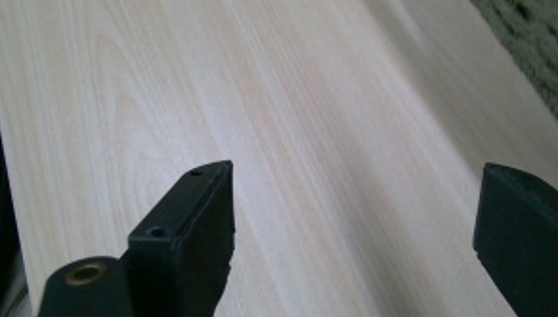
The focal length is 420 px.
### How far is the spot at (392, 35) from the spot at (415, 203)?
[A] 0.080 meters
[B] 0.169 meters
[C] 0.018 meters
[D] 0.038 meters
A

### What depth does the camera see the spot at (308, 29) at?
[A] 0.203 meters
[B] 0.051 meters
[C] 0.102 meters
A

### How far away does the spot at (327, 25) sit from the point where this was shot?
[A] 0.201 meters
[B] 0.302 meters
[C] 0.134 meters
A

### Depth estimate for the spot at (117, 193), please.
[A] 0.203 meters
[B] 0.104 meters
A

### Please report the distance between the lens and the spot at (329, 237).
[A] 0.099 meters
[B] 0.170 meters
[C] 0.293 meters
B

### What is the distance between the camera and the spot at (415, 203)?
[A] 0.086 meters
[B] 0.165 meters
B

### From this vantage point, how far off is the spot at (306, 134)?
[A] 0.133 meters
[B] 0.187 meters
B

